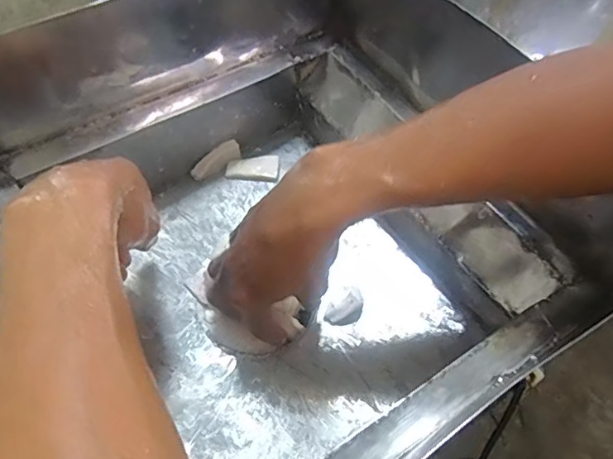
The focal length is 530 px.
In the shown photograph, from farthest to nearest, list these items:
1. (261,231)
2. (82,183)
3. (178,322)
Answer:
1. (178,322)
2. (261,231)
3. (82,183)

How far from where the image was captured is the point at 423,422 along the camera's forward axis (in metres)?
0.325

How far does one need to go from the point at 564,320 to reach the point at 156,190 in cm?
36.7

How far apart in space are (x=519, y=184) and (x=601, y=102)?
0.055m

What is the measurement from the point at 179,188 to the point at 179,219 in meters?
0.034

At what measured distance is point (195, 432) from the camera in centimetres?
39.5

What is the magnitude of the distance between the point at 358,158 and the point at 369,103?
18.1cm

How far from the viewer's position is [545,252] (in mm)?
390

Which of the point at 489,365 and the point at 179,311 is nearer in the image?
the point at 489,365

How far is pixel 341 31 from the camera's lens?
520 millimetres

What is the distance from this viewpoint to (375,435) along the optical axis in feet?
1.045

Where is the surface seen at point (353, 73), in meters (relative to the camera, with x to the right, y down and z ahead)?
(0.043, -0.142, 0.495)

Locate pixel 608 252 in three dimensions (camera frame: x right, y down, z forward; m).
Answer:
(0.214, 0.017, 0.377)

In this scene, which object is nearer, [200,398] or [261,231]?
[261,231]

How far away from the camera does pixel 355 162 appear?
12.37 inches

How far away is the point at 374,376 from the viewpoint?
0.417m

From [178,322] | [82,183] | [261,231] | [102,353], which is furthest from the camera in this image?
[178,322]

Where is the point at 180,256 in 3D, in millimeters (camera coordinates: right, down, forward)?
(-114, 25, 482)

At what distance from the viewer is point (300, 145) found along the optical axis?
55.0cm

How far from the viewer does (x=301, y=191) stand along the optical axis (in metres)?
0.320

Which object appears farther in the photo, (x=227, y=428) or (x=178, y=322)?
(x=178, y=322)

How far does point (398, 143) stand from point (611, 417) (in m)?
1.404
